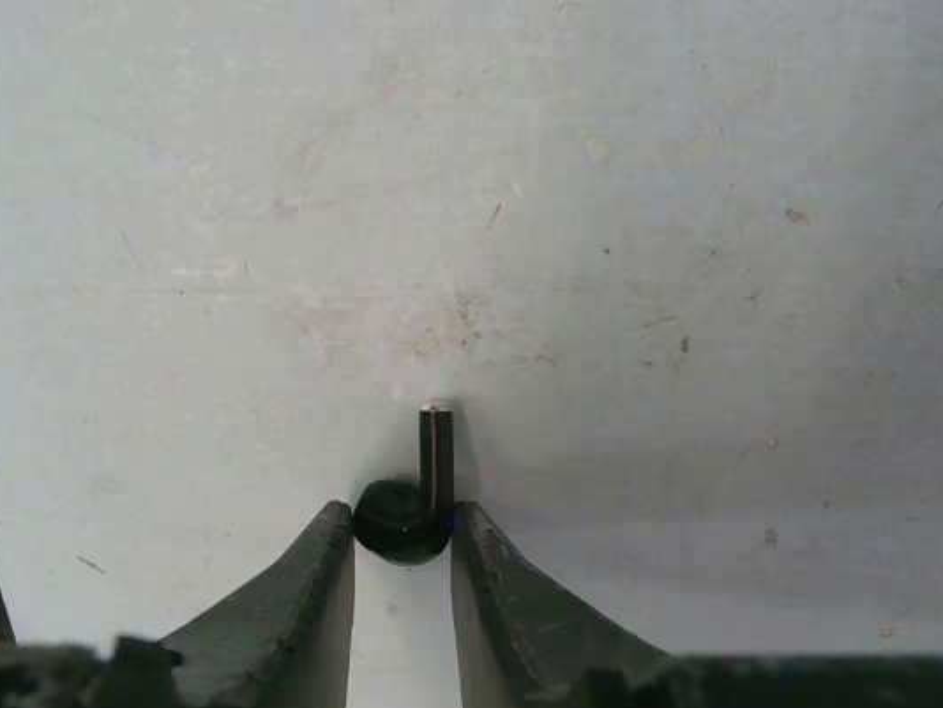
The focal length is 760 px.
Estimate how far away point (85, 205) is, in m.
0.13
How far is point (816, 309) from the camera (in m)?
0.12
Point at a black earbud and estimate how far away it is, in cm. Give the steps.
Pixel: (405, 512)
Edges: (369, 483), (452, 483)
Apparent span = 452 − 369 = 83 px
Physical span ≈ 1.7 cm
Depth = focal length × physical span ÷ apparent span = 760 × 1.7 ÷ 83 = 15.6 cm
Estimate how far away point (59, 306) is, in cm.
14.3
